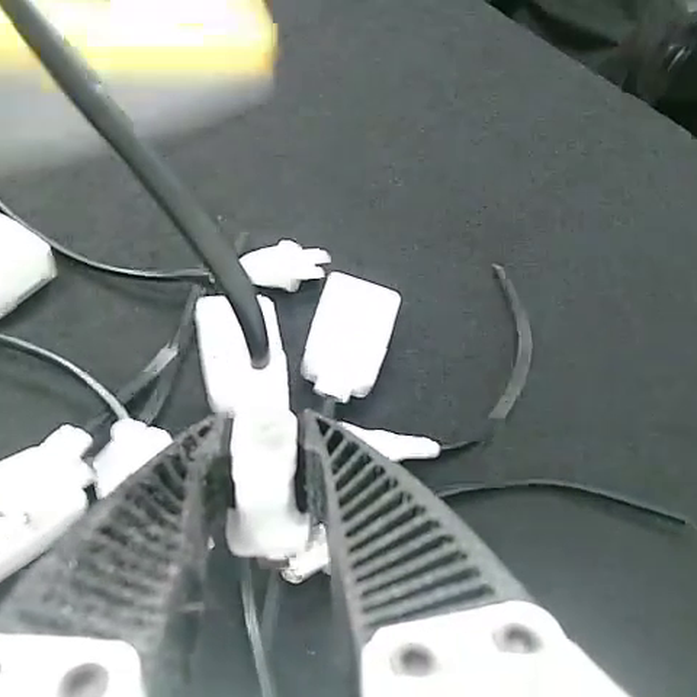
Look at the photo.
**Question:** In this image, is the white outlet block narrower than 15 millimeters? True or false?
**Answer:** false

